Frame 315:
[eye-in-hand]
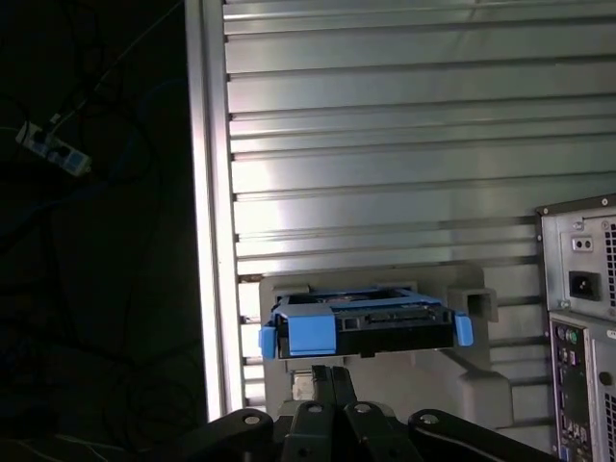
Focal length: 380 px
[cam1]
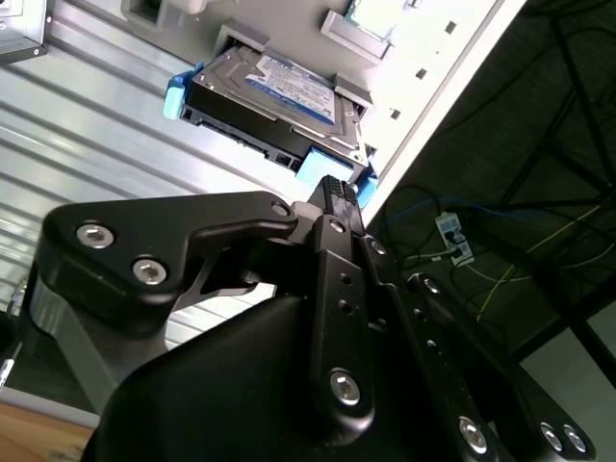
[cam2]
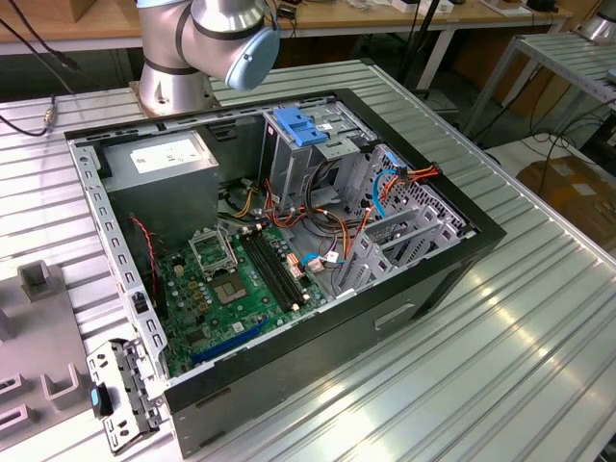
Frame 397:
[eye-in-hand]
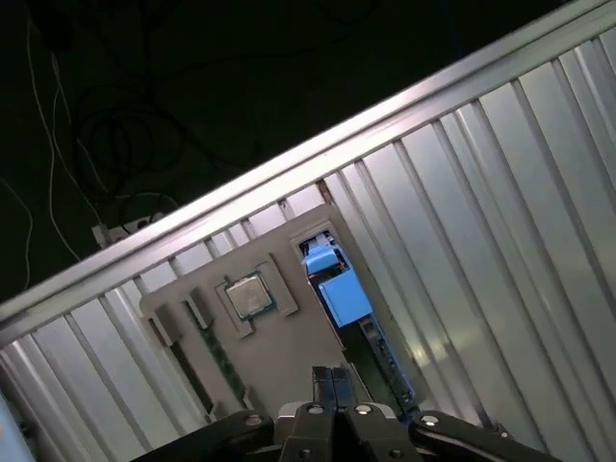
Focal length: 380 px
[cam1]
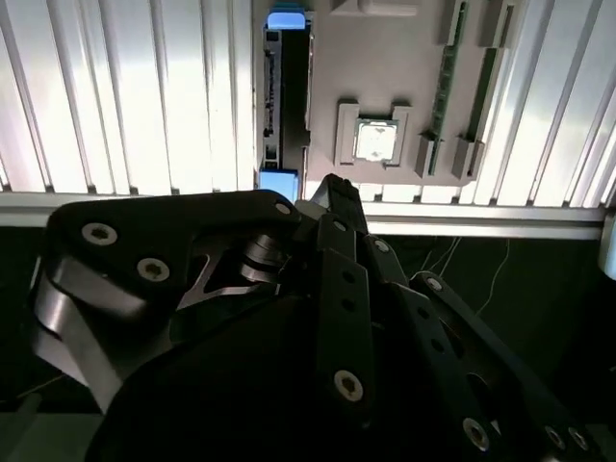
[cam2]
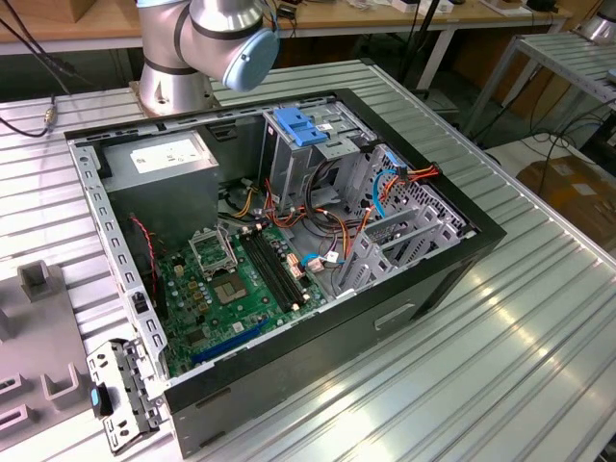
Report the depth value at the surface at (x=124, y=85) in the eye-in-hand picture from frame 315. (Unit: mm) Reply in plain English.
The depth is 1203 millimeters.
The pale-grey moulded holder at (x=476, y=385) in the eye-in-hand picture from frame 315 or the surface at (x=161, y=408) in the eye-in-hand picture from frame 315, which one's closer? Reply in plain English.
the pale-grey moulded holder at (x=476, y=385) in the eye-in-hand picture from frame 315
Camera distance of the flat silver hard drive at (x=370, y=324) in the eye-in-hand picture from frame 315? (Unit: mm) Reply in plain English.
217 millimeters.
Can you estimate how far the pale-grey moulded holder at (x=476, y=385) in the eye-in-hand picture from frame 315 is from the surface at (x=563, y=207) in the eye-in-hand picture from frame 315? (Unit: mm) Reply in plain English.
About 204 millimeters apart.
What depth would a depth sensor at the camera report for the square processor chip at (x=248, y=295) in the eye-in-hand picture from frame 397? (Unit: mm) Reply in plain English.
It's 348 millimeters away.
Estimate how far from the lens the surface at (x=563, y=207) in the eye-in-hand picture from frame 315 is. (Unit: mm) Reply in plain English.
Its depth is about 337 millimeters.
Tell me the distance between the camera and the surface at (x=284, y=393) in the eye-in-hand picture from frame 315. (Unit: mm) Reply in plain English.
The surface at (x=284, y=393) in the eye-in-hand picture from frame 315 sits about 356 millimeters away.
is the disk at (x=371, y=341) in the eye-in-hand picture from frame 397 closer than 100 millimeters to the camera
no
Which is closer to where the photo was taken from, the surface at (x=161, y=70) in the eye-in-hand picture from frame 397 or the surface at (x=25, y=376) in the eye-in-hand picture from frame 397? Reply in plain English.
It's the surface at (x=25, y=376) in the eye-in-hand picture from frame 397.
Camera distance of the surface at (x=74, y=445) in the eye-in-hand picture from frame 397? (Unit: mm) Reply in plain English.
Depth: 386 millimeters.
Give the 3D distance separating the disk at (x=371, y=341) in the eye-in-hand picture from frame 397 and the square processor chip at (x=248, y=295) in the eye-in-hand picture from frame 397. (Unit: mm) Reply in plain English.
Best guess: 164 millimeters.
